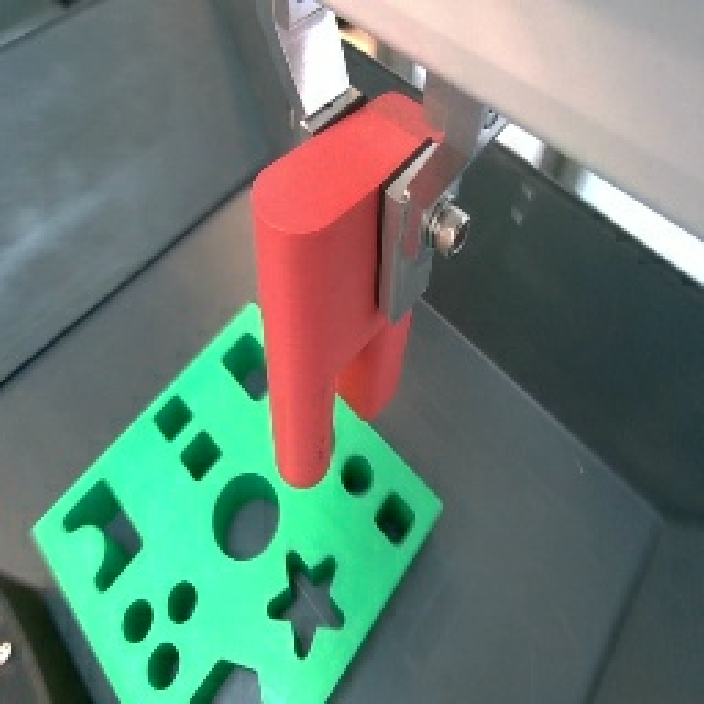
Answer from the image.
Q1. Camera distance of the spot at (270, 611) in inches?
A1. approx. 12.6 inches

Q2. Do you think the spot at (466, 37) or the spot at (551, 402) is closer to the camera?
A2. the spot at (466, 37)

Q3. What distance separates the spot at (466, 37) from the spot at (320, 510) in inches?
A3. approx. 11.8 inches

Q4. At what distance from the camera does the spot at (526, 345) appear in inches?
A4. approx. 16.6 inches

